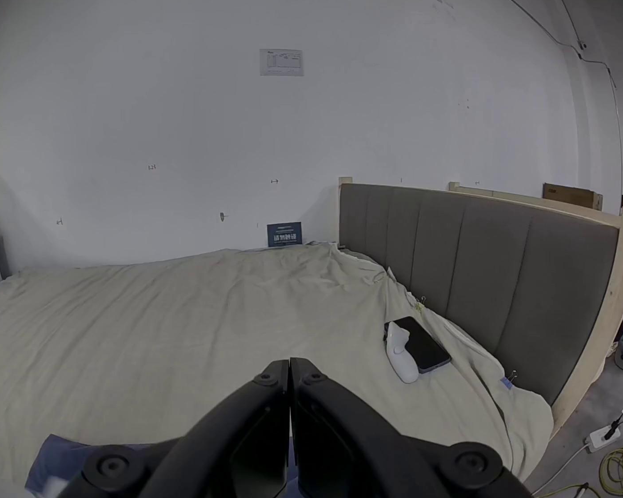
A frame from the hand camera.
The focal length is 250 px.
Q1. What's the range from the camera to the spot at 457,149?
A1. 144 cm.

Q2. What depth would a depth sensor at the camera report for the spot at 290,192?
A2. 124 cm.

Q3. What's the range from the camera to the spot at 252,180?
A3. 117 cm.

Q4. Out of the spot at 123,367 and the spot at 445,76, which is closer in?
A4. The spot at 123,367.

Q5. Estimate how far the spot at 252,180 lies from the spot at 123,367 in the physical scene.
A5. 98 cm.

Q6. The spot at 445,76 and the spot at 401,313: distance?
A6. 163 cm.

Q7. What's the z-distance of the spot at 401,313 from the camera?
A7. 58 cm.

